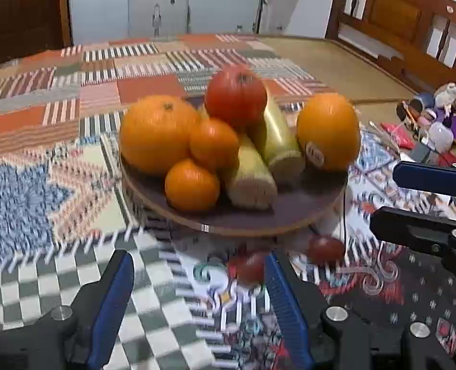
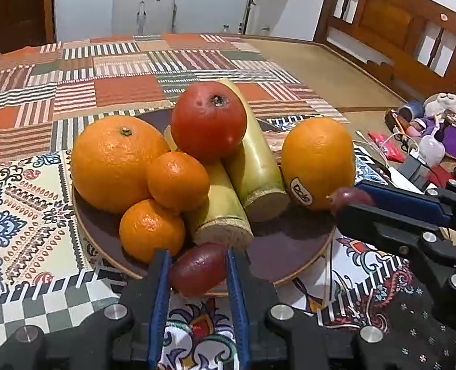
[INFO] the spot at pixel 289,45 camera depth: 136 cm
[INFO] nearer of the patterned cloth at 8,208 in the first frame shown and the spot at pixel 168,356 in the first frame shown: the spot at pixel 168,356 in the first frame shown
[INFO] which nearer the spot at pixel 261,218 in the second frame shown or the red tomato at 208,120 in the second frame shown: the red tomato at 208,120 in the second frame shown
